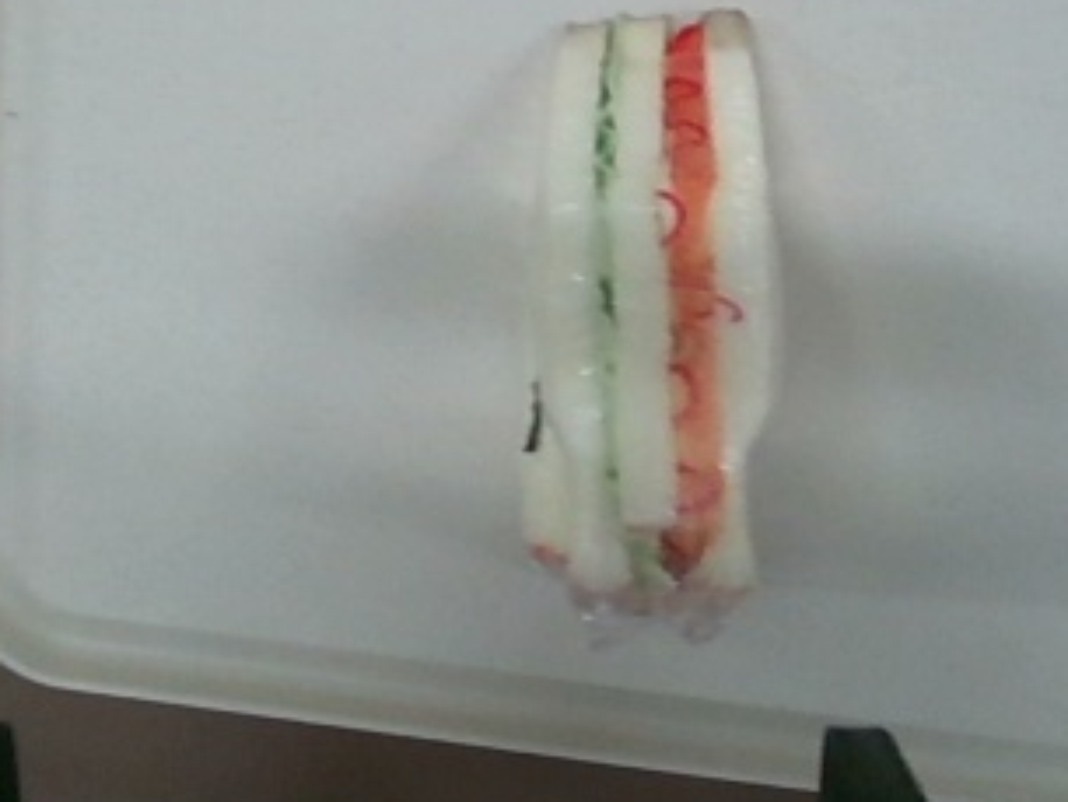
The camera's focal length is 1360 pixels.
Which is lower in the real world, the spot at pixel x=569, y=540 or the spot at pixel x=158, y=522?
spot at pixel x=158, y=522
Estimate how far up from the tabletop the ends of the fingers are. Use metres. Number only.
0.209
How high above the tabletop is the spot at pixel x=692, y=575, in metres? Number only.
0.063
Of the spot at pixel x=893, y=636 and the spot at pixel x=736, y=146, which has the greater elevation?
spot at pixel x=736, y=146
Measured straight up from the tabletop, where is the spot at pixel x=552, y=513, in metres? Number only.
0.049
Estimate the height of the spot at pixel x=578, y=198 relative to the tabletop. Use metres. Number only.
0.040
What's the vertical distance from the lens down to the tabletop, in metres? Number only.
0.353
